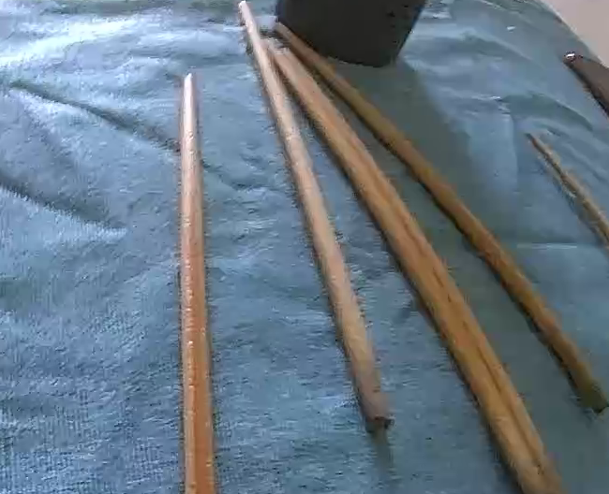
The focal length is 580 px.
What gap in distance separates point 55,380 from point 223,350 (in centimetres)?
4.8

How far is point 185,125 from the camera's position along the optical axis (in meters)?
0.221

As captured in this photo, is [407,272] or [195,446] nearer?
[195,446]

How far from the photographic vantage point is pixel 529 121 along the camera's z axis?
34.4 cm

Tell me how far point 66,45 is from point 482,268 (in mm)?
205

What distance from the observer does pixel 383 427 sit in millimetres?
162

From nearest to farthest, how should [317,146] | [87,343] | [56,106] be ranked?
[87,343]
[56,106]
[317,146]

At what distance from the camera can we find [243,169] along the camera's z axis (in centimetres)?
21.6

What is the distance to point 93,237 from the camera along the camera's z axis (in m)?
0.173

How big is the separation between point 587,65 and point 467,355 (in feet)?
1.345

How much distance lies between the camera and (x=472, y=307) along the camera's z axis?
0.210m

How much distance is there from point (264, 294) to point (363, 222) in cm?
5.8

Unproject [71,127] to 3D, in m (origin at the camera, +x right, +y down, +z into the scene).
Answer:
(-0.085, -0.049, 0.204)

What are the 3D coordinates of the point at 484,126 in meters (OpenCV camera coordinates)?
(0.102, -0.071, 0.313)

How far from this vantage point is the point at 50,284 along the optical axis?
15.6 cm

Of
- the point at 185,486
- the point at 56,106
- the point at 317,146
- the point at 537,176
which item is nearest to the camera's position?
the point at 185,486

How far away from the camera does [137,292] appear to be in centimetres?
16.5

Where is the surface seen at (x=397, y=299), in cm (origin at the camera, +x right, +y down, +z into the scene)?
(3.2, 1.7, 19.8)

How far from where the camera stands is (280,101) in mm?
249

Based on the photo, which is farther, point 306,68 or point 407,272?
point 306,68

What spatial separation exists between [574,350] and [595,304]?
5.1 centimetres

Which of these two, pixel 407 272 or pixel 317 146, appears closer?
pixel 407 272

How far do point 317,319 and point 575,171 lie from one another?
0.231m
